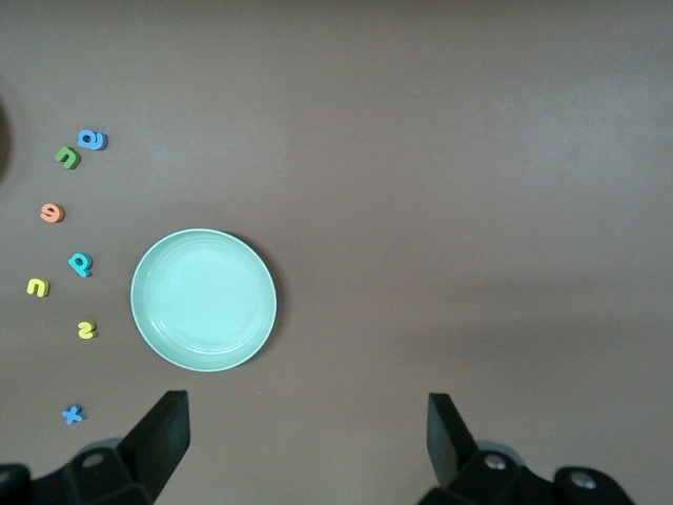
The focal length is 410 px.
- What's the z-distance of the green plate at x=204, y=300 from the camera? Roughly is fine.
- 57 centimetres
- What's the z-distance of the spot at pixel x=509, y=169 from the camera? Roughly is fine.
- 54 centimetres
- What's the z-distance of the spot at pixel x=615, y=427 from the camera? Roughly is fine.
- 59 centimetres
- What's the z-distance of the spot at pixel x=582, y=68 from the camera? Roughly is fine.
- 52 centimetres
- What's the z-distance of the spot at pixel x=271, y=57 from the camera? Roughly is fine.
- 53 centimetres
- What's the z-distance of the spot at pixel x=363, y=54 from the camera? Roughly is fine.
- 53 centimetres
